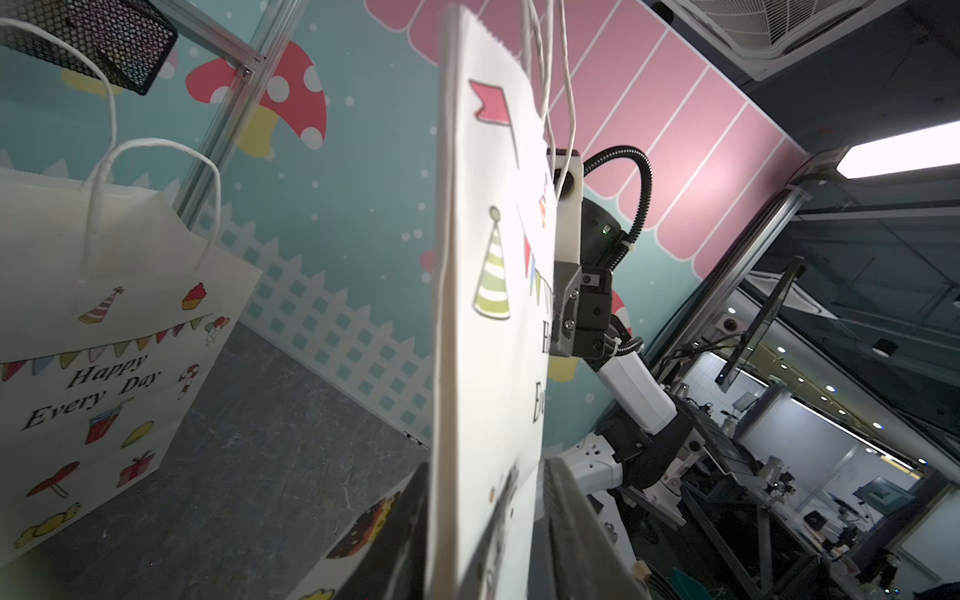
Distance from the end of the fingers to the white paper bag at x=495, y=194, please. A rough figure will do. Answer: 7 cm
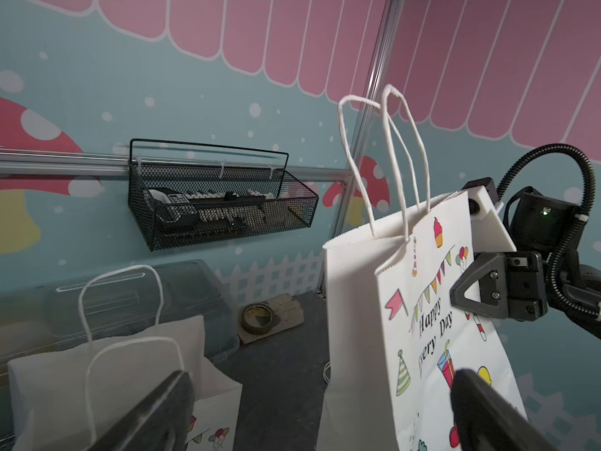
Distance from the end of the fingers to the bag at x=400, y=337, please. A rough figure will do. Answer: 10 cm
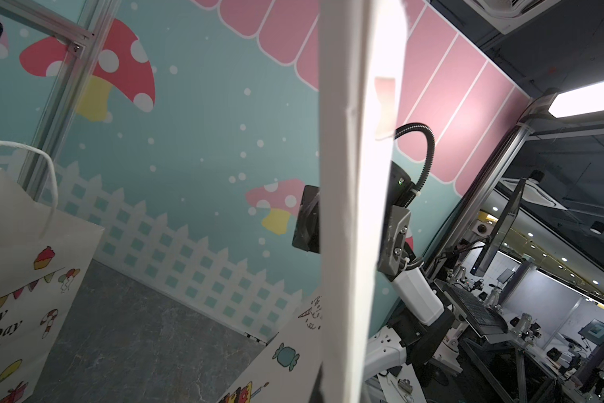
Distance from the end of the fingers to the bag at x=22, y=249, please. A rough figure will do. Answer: 35 cm
